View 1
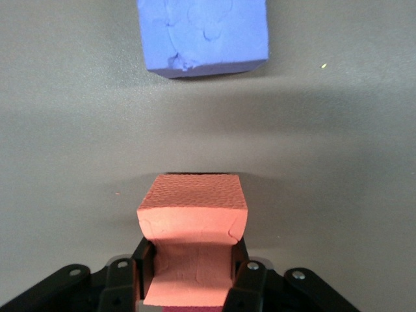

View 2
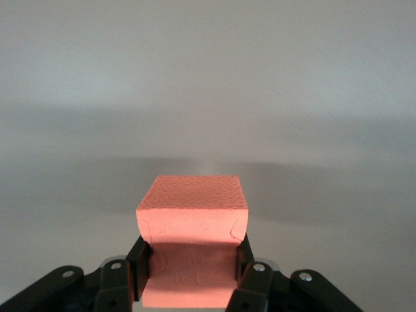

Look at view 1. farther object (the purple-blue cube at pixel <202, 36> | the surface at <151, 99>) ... surface at <151, 99>
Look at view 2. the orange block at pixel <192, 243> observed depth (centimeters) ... 13.8
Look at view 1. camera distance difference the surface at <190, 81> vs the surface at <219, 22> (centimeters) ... 6.0
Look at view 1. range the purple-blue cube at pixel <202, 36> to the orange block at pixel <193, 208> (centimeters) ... 8.7
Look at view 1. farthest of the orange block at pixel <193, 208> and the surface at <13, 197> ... surface at <13, 197>
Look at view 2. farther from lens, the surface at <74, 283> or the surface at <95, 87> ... surface at <95, 87>
